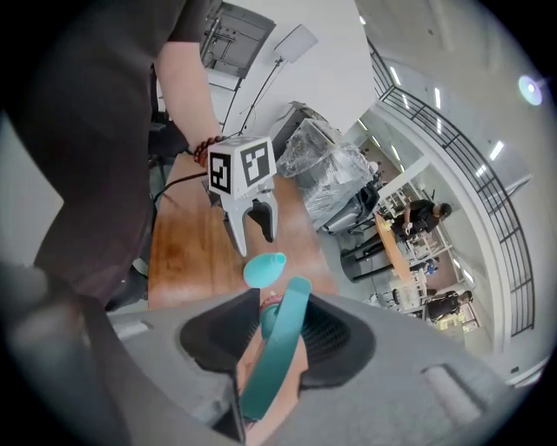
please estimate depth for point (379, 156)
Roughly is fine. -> It's roughly 4.21 m from the lens.
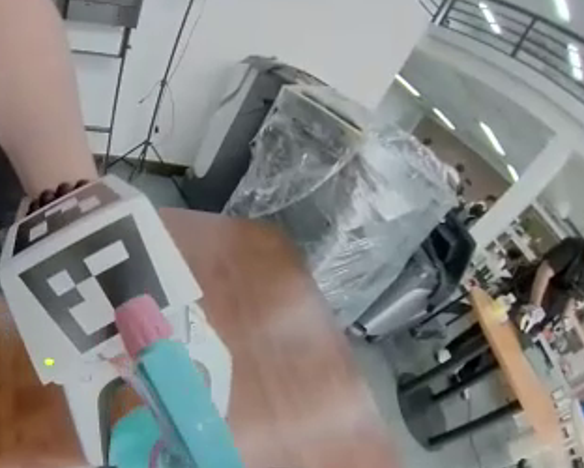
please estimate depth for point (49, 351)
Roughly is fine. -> It's roughly 0.09 m from the lens.
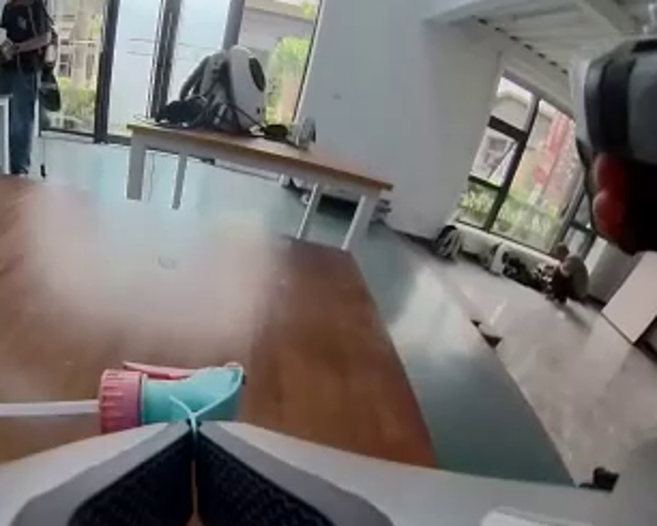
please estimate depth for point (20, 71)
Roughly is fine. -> It's roughly 1.38 m from the lens.
